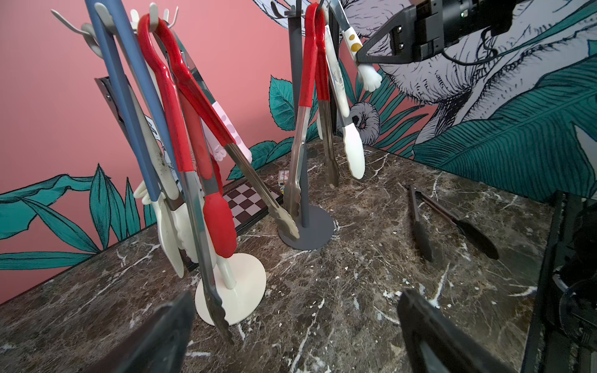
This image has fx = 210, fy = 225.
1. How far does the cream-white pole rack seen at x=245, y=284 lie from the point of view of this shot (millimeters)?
The camera is 417 millimeters from the cream-white pole rack seen at x=245, y=284.
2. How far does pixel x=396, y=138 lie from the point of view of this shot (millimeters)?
The camera is 815 millimeters from pixel x=396, y=138.
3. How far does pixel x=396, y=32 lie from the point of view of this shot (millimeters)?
The camera is 309 millimeters from pixel x=396, y=32.
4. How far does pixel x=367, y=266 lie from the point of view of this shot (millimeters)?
The camera is 431 millimeters from pixel x=367, y=266.
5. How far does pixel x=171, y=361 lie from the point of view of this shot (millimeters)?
The camera is 80 millimeters from pixel x=171, y=361.
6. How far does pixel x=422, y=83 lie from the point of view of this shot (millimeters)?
The camera is 669 millimeters from pixel x=422, y=83.
